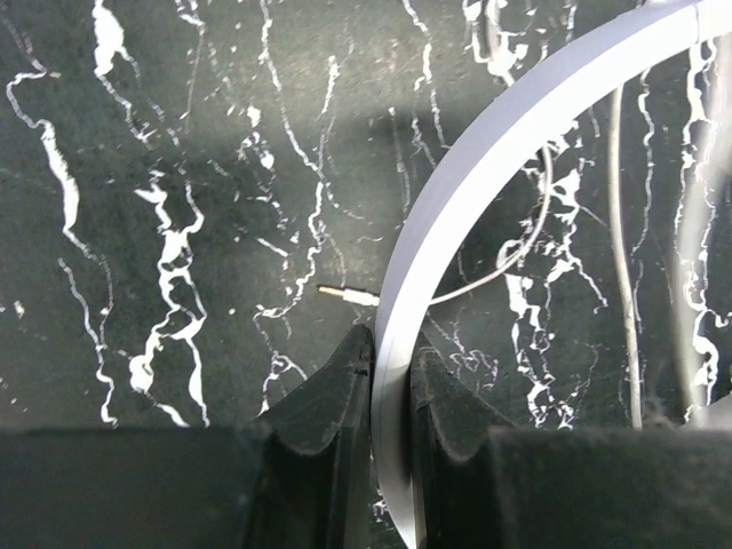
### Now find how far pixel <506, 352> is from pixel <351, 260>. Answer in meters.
0.120 m

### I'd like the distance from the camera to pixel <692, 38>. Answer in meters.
0.082 m

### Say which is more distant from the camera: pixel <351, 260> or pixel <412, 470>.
pixel <351, 260>

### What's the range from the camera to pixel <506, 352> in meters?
0.313 m

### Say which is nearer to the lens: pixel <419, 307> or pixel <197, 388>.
pixel <419, 307>

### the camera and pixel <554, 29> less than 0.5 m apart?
yes

